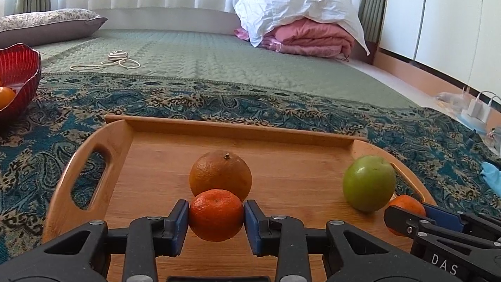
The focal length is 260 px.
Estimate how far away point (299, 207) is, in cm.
23.9
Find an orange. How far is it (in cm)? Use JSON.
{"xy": [216, 211], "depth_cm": 13.5}
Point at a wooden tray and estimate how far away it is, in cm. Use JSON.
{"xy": [298, 168], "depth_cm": 29.7}
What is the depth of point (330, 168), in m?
0.307
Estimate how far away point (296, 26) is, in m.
1.197
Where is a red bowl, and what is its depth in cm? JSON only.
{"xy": [17, 65], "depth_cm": 37.0}
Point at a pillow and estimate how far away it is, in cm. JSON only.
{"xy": [267, 5], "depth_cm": 119.4}
